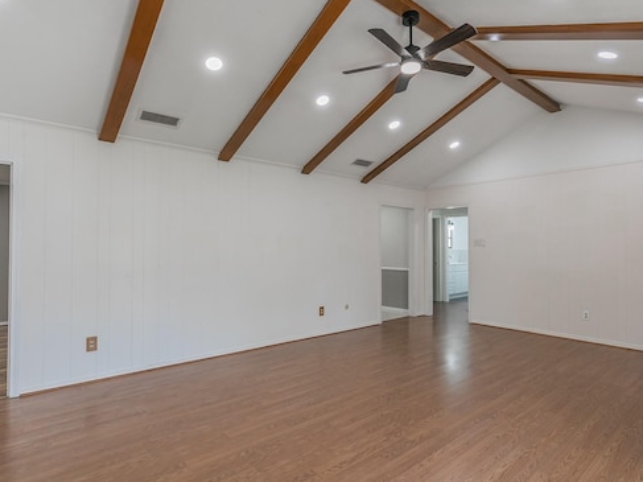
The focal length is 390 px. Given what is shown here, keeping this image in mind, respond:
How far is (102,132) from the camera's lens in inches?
156

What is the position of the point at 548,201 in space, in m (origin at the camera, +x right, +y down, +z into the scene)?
(3.43, -0.60, 5.84)

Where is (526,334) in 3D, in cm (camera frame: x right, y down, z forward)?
(311, 142, 587)

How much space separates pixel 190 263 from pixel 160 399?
1.60 metres

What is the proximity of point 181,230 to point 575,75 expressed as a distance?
4583 mm

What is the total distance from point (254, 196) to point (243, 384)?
7.91 ft

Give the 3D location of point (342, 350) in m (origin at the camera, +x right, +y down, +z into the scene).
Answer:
(0.28, 1.42, 5.10)

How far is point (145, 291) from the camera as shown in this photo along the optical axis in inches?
170

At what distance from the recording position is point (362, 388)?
369 cm

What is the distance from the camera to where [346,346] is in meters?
5.30

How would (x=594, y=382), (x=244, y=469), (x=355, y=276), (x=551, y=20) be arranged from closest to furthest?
(x=244, y=469) → (x=551, y=20) → (x=594, y=382) → (x=355, y=276)

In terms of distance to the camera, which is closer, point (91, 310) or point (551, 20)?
point (551, 20)

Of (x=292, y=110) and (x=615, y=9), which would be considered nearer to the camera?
(x=615, y=9)

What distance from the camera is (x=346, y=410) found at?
322cm

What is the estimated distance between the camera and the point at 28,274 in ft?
12.1

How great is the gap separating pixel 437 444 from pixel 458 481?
41cm

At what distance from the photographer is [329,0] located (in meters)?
3.12

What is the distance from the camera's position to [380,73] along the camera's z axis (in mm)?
4217

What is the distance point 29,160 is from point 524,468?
15.2 ft

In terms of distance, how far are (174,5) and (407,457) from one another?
3.53m

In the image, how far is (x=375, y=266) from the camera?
22.0 feet

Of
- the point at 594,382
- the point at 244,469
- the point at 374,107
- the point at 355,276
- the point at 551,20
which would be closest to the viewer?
the point at 244,469

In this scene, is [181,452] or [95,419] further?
[95,419]
